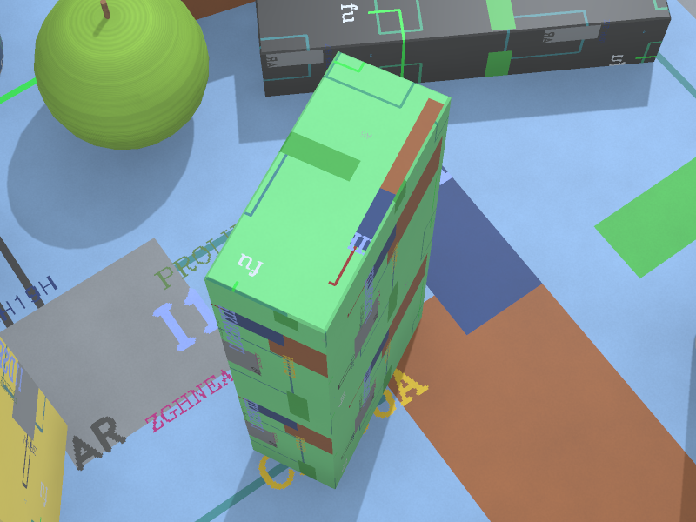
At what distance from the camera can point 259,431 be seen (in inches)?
18.18

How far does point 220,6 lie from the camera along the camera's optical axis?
58.2 centimetres

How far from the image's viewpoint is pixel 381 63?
1.802ft

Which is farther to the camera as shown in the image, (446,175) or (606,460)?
(446,175)

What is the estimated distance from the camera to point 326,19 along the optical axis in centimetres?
54.1

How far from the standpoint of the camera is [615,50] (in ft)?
1.835

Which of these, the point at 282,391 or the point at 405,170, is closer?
the point at 405,170

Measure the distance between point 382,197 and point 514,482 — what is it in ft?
0.626

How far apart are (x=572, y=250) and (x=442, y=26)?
0.116 meters

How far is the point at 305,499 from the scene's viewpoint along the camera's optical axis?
0.487 m

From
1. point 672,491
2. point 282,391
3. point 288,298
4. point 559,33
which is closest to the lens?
point 288,298

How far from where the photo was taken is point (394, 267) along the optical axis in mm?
391

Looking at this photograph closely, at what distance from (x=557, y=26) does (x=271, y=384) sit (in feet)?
0.777

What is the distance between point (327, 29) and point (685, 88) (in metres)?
0.173

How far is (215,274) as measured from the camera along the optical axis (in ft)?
1.094

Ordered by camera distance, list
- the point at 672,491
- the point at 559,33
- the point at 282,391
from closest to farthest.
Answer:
1. the point at 282,391
2. the point at 672,491
3. the point at 559,33

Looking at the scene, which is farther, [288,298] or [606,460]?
[606,460]

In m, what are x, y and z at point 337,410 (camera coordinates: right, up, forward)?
(-0.004, -0.050, 0.404)

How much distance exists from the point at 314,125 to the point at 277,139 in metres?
0.205

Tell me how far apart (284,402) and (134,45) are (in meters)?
0.178

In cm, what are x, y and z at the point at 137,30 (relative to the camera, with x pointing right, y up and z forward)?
(-8.8, 9.6, 49.9)

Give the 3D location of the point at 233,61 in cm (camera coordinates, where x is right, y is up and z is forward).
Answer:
(-5.5, 9.6, 57.5)

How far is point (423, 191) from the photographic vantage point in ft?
1.253
